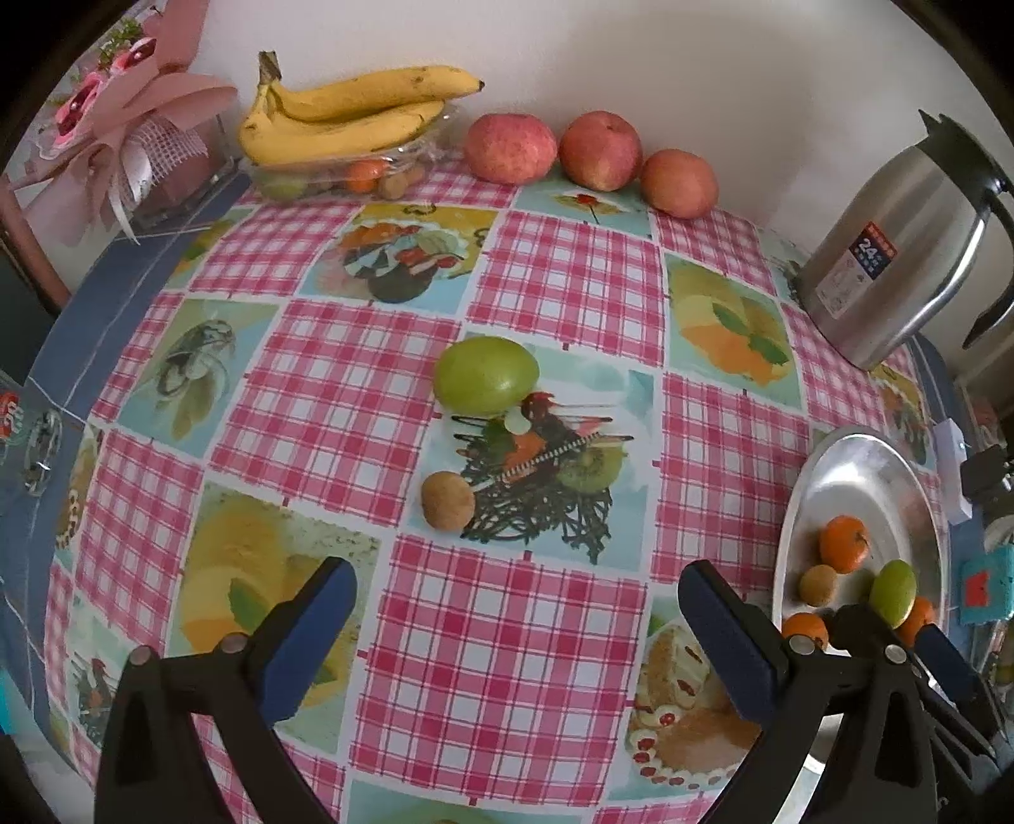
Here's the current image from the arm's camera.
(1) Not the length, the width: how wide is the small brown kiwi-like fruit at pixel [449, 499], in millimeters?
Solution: ~23 mm
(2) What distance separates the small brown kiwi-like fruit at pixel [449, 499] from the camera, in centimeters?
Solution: ~16.2 cm
